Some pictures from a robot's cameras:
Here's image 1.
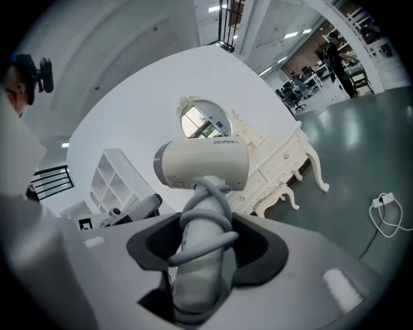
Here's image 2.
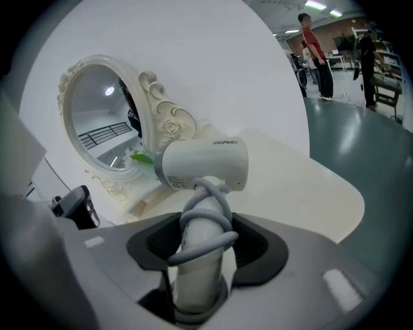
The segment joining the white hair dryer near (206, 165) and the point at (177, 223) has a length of 0.07 meters.
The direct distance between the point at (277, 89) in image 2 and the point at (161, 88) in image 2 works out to 0.46 meters.
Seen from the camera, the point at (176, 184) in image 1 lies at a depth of 0.11 meters.
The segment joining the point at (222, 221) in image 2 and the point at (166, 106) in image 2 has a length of 0.35 meters.
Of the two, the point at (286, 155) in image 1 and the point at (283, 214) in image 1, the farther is the point at (283, 214) in image 1.
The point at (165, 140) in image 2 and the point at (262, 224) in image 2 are 0.37 meters apart.
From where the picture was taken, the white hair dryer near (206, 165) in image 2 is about 0.11 meters away.
